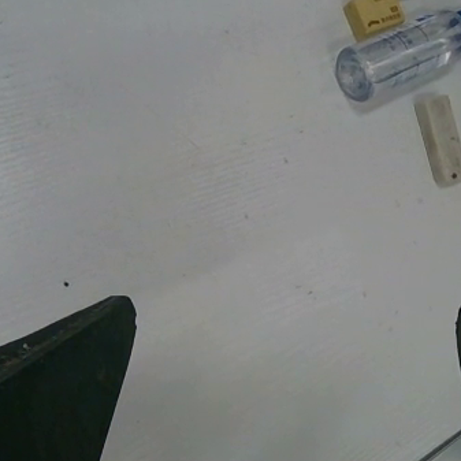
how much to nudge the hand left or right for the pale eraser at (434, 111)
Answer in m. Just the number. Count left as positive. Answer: -0.081
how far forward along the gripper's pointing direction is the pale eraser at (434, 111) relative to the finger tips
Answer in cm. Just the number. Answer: 19.5
